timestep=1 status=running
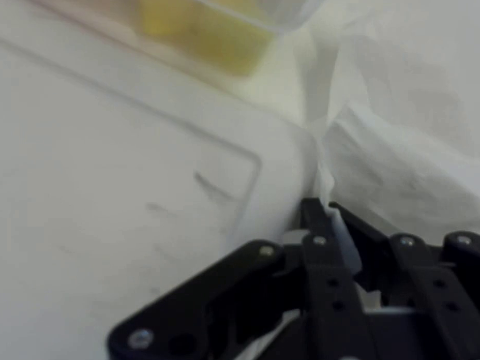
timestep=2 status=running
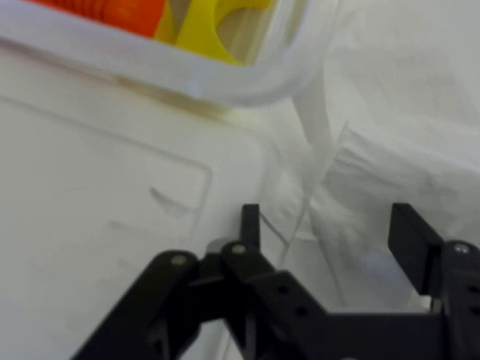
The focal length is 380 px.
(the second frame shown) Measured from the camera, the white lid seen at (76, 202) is 7 inches away.
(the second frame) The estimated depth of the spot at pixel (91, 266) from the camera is 7 inches.
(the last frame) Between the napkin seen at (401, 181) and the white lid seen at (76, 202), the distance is 6 inches.
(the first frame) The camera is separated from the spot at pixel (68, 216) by 7 inches.
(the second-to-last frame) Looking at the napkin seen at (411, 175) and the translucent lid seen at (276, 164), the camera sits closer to the napkin.
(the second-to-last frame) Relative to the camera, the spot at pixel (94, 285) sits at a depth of 7 inches.
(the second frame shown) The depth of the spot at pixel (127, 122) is 8 inches.
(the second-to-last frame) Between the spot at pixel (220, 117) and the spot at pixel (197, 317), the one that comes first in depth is the spot at pixel (197, 317).
